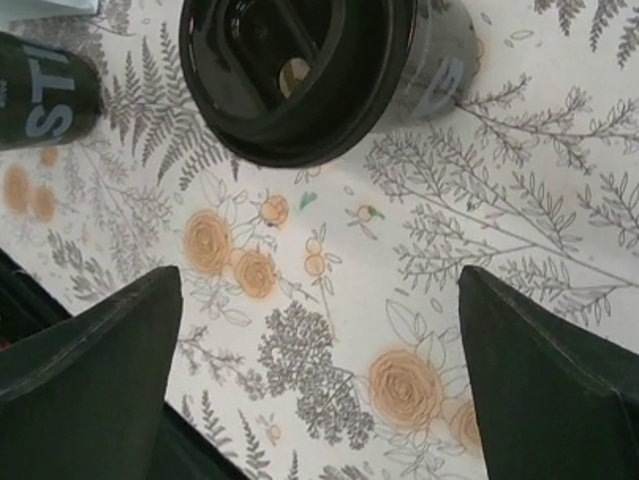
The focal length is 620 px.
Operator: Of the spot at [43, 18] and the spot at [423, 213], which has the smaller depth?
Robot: the spot at [423, 213]
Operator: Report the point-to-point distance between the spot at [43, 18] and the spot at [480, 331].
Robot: approximately 44.6 centimetres
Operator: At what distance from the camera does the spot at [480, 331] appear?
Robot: approximately 13.1 centimetres
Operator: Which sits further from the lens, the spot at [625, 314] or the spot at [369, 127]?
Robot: the spot at [625, 314]
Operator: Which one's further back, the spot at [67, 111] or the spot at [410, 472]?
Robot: the spot at [67, 111]
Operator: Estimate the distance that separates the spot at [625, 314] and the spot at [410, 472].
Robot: approximately 13.1 centimetres
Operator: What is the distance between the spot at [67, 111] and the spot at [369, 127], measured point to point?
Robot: approximately 27.5 centimetres
